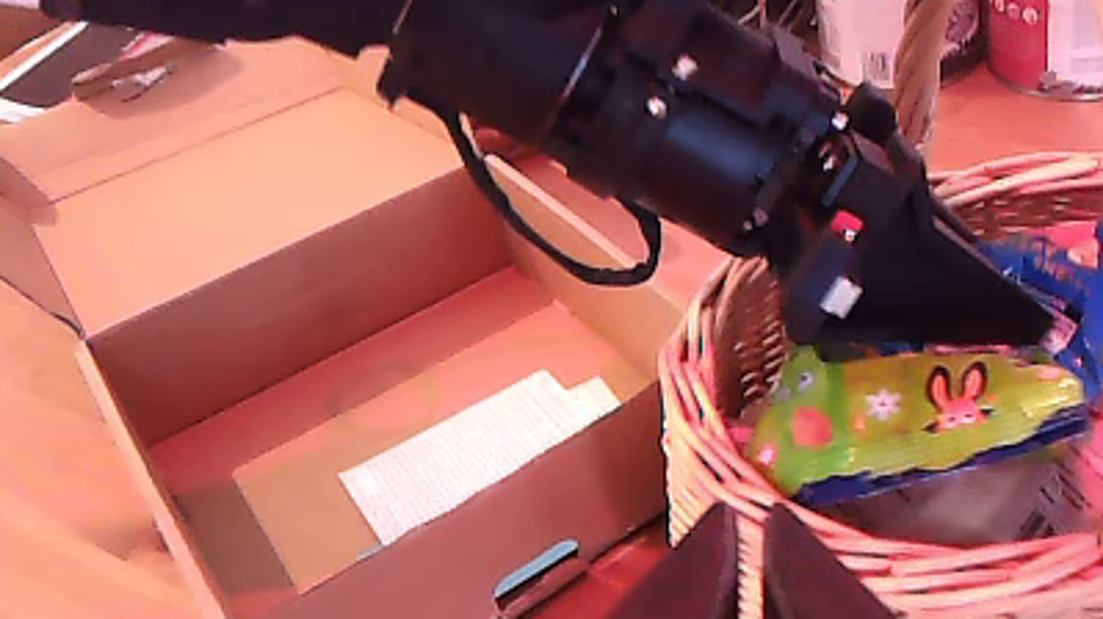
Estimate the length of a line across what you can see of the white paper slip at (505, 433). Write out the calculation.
Real size ≈ 11.5 cm
Endpoints: (359, 511), (604, 382)
Size in pixels = √((604 − 359)² + (511 − 382)²) = 277 px
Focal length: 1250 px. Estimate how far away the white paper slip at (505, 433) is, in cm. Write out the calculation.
Depth = focal length × real size ÷ size in pixels = 1250 × 11.5 ÷ 277 = 51.9 cm
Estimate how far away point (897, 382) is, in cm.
34.9
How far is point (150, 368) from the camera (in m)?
0.543
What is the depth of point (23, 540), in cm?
52.4
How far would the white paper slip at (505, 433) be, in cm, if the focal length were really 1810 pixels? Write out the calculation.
Depth = focal length × real size ÷ size in pixels = 1810 × 11.5 ÷ 277 = 75.1 cm
